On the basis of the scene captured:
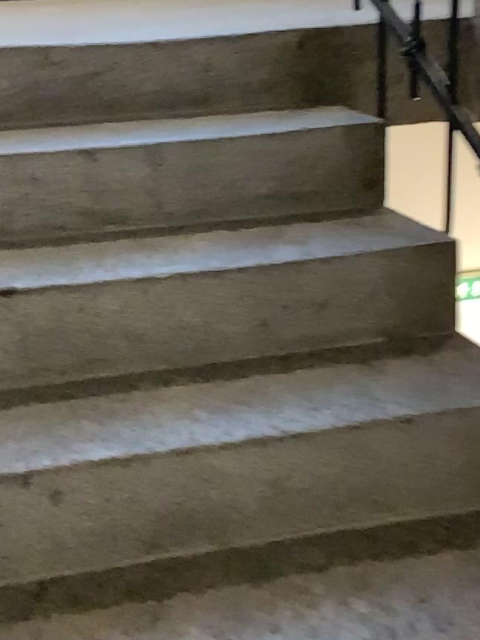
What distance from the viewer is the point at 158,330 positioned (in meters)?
1.78

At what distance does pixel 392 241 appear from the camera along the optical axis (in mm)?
1885

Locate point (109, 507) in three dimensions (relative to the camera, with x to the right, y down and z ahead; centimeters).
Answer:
(-17, 24, 151)

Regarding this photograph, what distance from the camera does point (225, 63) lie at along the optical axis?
2284 mm

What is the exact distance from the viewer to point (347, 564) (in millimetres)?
1520

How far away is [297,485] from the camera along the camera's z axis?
5.17 ft

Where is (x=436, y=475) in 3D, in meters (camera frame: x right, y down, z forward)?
(0.27, 0.21, 1.62)

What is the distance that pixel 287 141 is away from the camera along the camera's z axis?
6.81 feet

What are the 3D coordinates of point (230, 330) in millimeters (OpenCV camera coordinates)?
(-14, 15, 1802)

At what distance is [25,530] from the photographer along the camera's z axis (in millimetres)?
1482

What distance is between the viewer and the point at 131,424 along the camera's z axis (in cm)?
158

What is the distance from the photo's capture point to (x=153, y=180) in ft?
6.59
